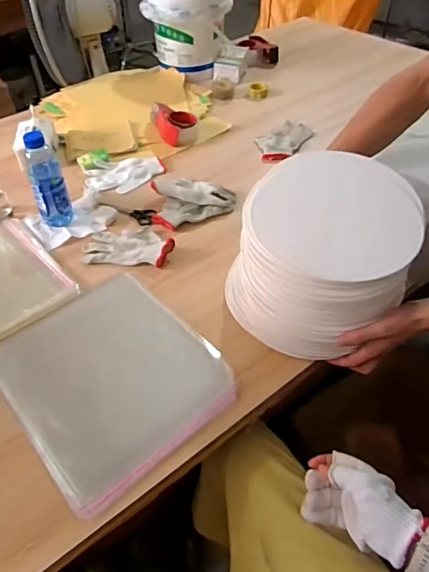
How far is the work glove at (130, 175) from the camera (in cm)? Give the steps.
Edge pixels: (85, 183), (165, 168)
True span ≈ 20.2 cm
Apparent span = √((165 − 85)² + (183 − 168)²) = 81 px
Focal length ≈ 440 px
Distance from the camera = focal length × true span / apparent span = 440 × 20.2 / 81 = 109.7 cm
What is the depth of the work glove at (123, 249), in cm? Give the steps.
Edge pixels: (84, 246), (173, 249)
True span ≈ 18.3 cm
Apparent span = √((173 − 84)² + (249 − 246)²) = 89 px
Distance from the camera = focal length × true span / apparent span = 440 × 18.3 / 89 = 90.5 cm
